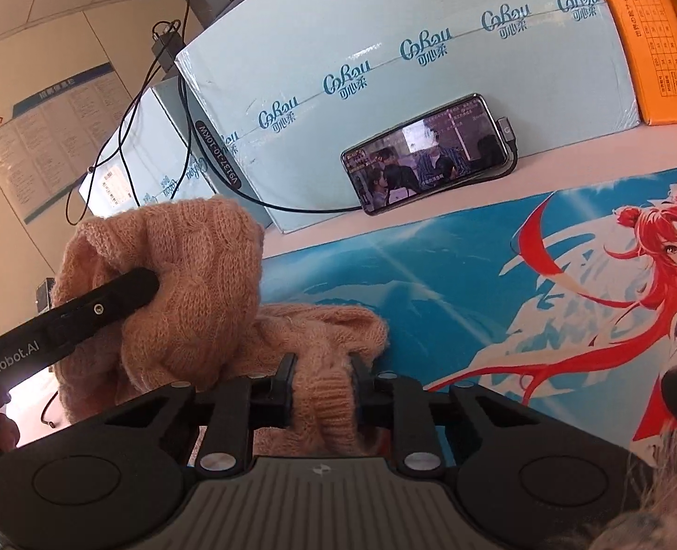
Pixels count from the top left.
point [463, 271] depth estimate (millimeters) = 215
depth reading for point [408, 303] (millimeters) = 216
estimated depth of point [155, 247] (millimeters) = 154
dist point [408, 303] to point [579, 220] (millimeters) = 133
point [155, 247] to point [293, 273] dist (millimeters) = 185
